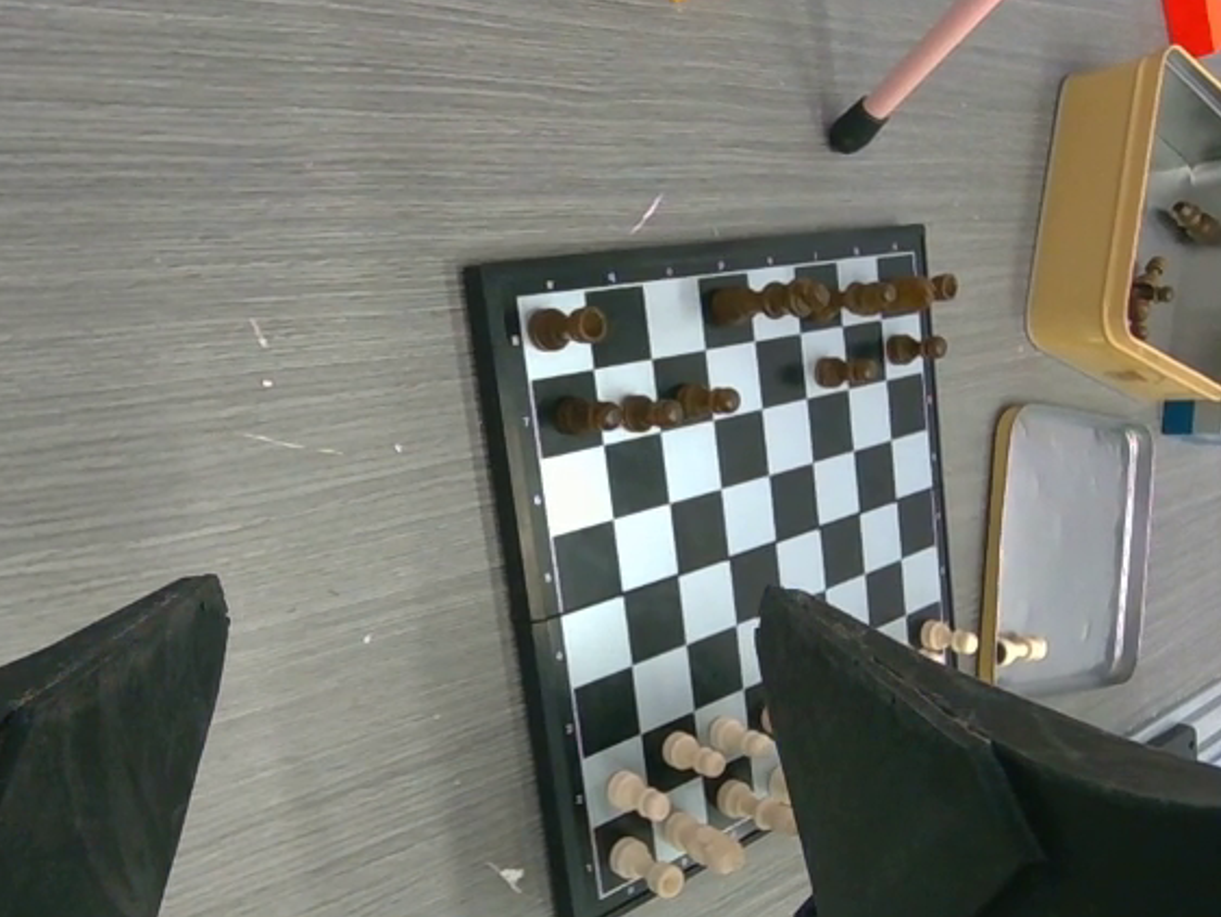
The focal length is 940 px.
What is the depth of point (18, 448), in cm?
29.0
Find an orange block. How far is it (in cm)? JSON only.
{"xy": [1198, 22], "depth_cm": 65.3}
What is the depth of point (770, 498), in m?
0.446
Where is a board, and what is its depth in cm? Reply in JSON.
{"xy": [661, 522], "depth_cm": 41.0}
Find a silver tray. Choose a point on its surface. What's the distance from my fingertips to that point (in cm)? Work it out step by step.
Where the fingertips would meet: pixel (484, 598), depth ≈ 14.9 cm
Silver tray: pixel (1070, 481), depth ≈ 61.9 cm
Forward = object depth − fingertip depth = 61.9 − 14.9 = 47.0 cm
Right of the fingertips ≈ 37.9 cm
Down from the fingertips ≈ -1.9 cm
Distance = √(forward² + right² + down²) = √(47.0² + 37.9² + (-1.9)²) = 60.4 cm
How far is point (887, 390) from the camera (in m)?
0.489
